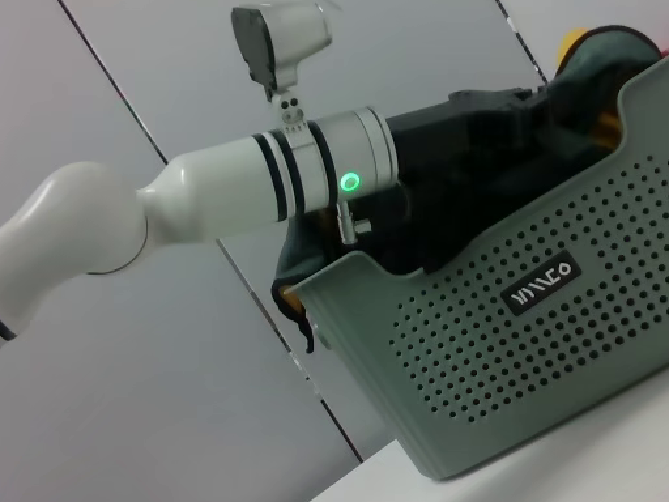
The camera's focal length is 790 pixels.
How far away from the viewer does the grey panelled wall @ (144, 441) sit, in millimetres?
About 795 millimetres

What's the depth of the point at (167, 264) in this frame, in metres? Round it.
About 0.80 metres

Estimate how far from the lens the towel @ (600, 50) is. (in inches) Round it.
About 22 inches

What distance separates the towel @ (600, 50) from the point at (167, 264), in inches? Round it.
About 18 inches

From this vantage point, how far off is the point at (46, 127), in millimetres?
About 790 millimetres

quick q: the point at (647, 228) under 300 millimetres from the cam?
No

